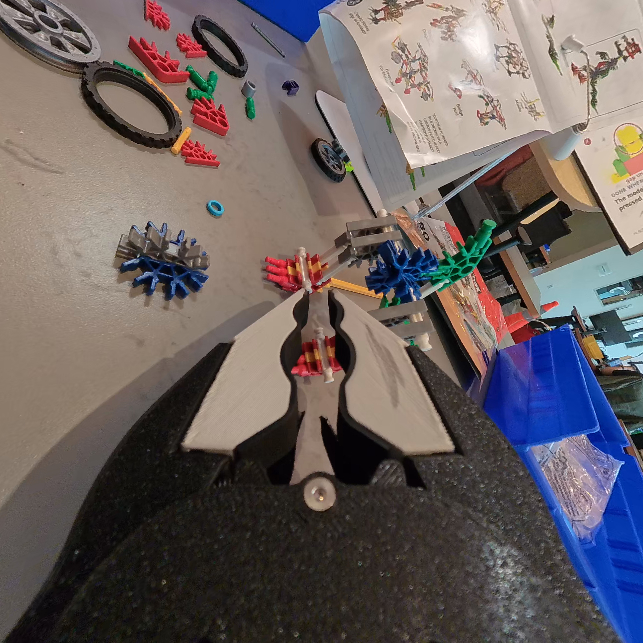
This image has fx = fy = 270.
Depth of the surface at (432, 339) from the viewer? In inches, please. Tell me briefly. 12.2 inches.
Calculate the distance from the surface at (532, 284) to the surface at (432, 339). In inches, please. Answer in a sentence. It's about 73.2 inches.
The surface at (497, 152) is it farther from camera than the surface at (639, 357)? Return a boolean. false
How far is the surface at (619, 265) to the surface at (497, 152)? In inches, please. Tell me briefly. Roughly 283.0 inches.
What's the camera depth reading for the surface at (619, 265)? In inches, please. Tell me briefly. About 195.5 inches from the camera.
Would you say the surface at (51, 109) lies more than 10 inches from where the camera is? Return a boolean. false
